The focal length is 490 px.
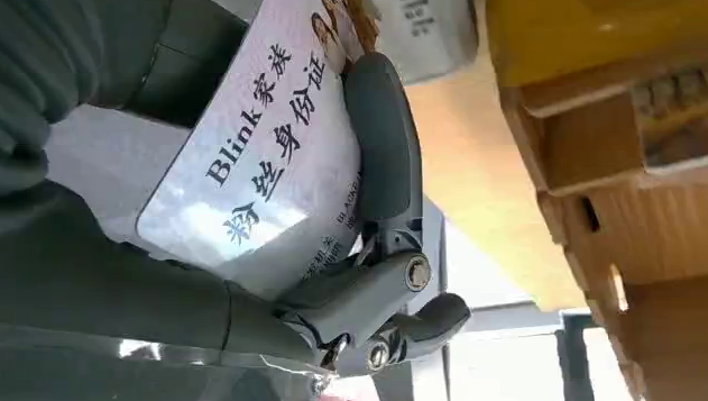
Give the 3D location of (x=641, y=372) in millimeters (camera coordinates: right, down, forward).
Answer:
(130, 78, 212)

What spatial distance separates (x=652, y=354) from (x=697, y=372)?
0.018m

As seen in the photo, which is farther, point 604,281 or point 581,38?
point 604,281

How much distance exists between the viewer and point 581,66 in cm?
12.7

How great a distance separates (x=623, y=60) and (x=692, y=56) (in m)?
0.016

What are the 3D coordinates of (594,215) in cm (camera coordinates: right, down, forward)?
(10.7, 0.7, 20.9)

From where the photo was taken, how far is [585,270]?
174mm

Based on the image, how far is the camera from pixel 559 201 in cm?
16.7

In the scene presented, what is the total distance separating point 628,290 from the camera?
0.233 meters

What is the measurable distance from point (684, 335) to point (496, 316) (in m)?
3.272

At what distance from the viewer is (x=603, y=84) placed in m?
0.123

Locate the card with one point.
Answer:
(283, 142)

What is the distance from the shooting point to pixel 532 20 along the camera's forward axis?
0.464 ft

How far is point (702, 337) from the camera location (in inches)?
8.12

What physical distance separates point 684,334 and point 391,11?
192 mm

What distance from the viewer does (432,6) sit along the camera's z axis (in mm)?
152
